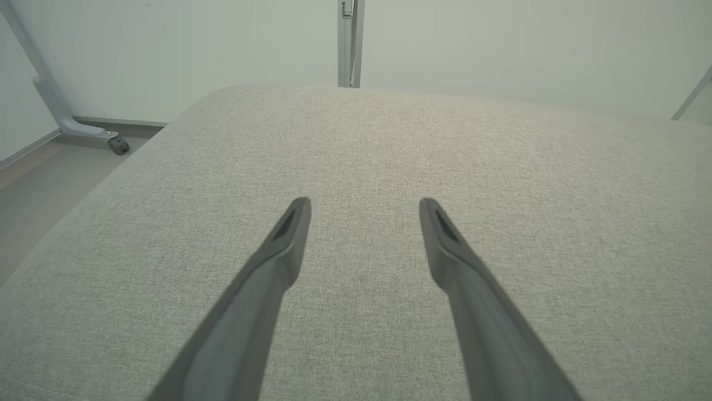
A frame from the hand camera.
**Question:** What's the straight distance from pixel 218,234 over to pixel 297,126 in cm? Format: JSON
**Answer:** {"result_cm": 16.8}

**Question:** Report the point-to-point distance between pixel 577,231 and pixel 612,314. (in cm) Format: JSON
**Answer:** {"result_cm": 7.0}

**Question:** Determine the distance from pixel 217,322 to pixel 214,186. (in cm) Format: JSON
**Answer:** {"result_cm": 23.0}

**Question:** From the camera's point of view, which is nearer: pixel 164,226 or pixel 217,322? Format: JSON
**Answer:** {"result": "pixel 217,322"}

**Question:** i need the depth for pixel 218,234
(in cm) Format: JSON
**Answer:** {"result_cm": 22.3}

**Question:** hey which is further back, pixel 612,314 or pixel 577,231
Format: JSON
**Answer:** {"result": "pixel 577,231"}

